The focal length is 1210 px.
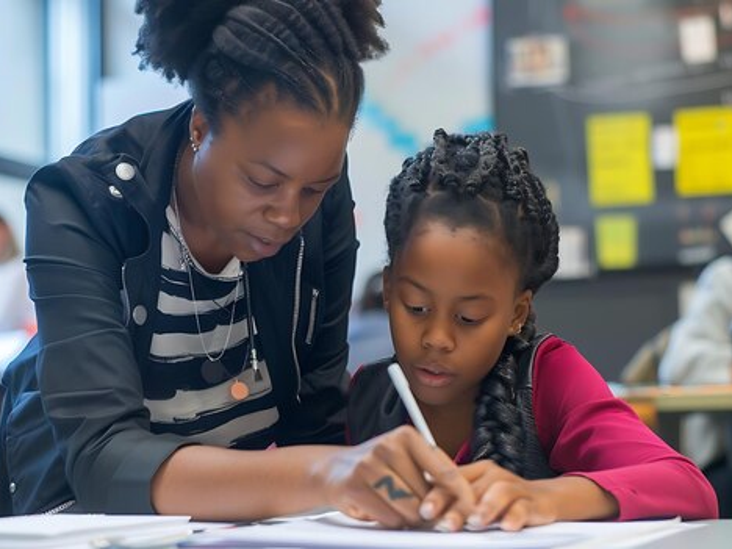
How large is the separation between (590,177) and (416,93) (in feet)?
3.12

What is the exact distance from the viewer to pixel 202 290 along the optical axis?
55.4 inches

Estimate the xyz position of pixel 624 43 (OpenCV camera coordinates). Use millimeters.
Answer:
(1015, -908, 4754)

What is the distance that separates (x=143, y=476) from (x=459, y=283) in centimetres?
42

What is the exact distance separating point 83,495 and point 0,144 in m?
4.98

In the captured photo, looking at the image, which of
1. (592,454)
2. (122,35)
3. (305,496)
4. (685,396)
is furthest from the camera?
(122,35)

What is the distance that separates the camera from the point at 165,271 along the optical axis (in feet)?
4.46

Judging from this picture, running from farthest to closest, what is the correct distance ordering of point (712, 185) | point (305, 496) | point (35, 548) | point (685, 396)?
point (712, 185) → point (685, 396) → point (305, 496) → point (35, 548)

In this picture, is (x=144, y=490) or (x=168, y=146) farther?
(x=168, y=146)

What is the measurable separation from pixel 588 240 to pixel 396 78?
119 centimetres

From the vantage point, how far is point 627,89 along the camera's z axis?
4.74 m

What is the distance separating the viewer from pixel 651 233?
4.65 m

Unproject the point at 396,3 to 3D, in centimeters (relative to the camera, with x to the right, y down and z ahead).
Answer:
(13, -117, 525)

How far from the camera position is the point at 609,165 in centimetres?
471

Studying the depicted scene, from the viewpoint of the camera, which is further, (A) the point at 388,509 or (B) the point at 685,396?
(B) the point at 685,396

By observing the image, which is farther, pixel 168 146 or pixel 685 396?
pixel 685 396

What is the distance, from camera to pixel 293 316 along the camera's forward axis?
1470 mm

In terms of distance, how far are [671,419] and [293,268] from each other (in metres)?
1.28

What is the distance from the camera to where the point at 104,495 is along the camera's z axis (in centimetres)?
106

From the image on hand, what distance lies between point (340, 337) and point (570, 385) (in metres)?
0.36

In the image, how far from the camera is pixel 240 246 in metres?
1.29

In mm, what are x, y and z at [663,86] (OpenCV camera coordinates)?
(1157, -729, 4709)

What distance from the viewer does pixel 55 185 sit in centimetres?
124
